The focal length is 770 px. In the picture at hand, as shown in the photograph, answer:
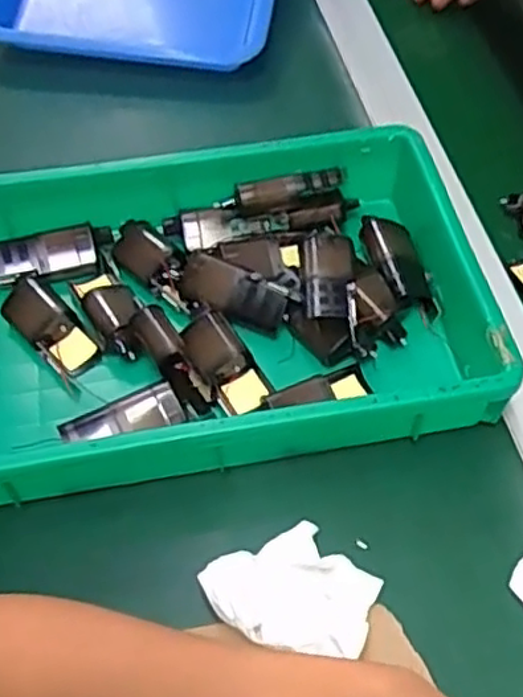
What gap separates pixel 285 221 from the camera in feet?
1.94

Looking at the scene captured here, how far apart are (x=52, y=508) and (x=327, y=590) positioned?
0.594ft

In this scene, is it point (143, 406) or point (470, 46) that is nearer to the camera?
point (143, 406)

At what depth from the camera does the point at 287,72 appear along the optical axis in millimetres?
757

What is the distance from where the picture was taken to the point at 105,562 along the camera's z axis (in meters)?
0.48

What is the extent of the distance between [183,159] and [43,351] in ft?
0.56

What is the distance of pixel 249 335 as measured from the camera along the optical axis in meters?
0.55

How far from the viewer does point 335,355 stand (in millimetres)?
529

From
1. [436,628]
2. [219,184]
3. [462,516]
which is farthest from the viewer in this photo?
[219,184]

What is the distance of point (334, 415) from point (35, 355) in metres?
0.23

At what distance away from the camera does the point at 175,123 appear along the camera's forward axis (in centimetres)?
75.2

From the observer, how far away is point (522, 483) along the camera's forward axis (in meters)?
0.47

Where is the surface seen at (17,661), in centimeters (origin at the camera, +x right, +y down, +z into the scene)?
(-10.3, 13.3, 31.4)

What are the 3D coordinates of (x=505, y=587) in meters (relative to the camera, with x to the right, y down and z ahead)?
(0.141, 0.139, 0.426)

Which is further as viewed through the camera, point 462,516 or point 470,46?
point 470,46

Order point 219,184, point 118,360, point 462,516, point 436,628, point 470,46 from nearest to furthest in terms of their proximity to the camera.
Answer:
point 436,628, point 462,516, point 118,360, point 219,184, point 470,46

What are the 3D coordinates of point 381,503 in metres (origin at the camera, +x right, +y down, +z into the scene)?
(0.075, 0.097, 0.467)

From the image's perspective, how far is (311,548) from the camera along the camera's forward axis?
0.42 meters

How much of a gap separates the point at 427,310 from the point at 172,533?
237 mm

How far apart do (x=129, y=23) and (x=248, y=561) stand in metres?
0.59

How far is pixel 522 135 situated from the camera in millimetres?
1054

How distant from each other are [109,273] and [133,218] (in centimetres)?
4.5

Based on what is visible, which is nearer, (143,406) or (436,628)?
(436,628)
